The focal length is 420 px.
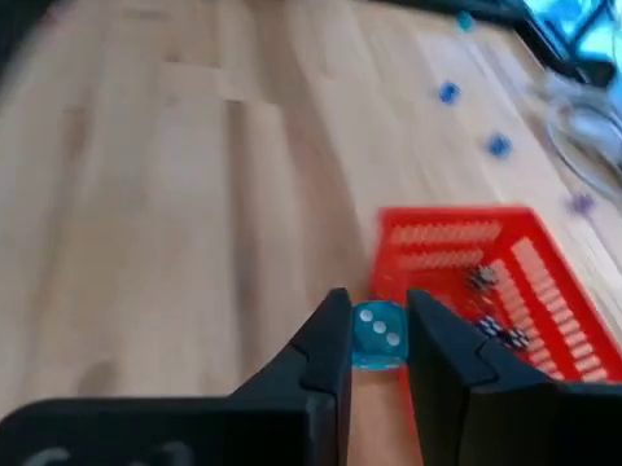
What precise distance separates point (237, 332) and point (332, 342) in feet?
0.52

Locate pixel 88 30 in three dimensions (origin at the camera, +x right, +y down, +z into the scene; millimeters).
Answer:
(-177, -162, 341)

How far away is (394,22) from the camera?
486 mm

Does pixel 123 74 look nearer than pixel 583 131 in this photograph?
Yes

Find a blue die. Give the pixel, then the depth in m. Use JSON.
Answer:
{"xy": [377, 333], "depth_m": 0.091}

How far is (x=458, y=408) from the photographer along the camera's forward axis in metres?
0.06

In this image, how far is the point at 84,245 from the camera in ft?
0.77

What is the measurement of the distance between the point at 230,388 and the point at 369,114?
260mm

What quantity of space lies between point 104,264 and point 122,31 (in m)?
0.22

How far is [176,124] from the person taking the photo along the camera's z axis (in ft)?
1.00

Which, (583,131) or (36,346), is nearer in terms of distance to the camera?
(36,346)

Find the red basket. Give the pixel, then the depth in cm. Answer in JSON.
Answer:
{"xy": [521, 304], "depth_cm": 25.8}

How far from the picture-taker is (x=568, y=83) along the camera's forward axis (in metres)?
0.47

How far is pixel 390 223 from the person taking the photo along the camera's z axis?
0.746ft

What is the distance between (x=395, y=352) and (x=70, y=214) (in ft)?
0.72

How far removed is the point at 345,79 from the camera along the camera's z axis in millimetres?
391

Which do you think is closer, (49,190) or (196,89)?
(49,190)

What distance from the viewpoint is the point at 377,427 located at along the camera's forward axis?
0.21m

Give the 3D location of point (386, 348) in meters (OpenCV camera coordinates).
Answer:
(0.017, 0.025, 0.090)
